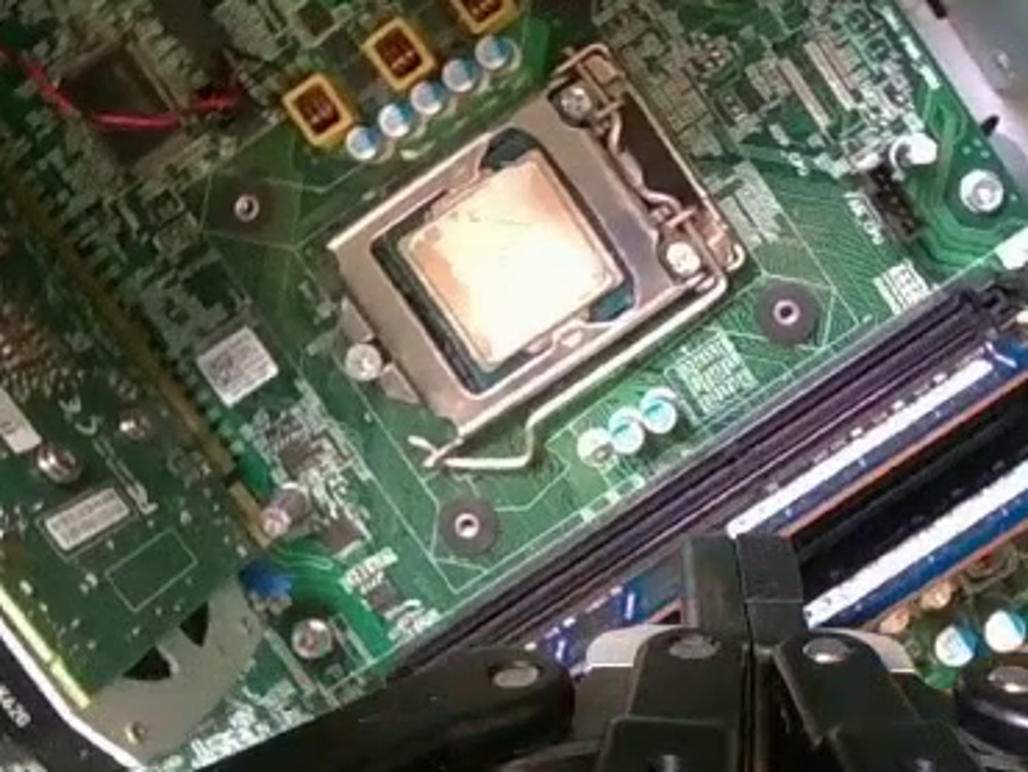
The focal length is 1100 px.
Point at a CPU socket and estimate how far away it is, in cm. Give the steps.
Location: (540, 259)
Endpoints: (383, 385), (681, 159)
Apparent size = sqrt((681 - 383)^2 + (385 - 159)^2) = 374 px
True size ≈ 7.2 cm
Depth = focal length * true size / apparent size = 1100 * 7.2 / 374 = 21.2 cm
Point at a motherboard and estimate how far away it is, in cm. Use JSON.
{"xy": [404, 184], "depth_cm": 20.8}
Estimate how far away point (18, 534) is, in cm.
15.3
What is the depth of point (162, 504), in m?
0.185
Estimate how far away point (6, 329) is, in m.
0.178
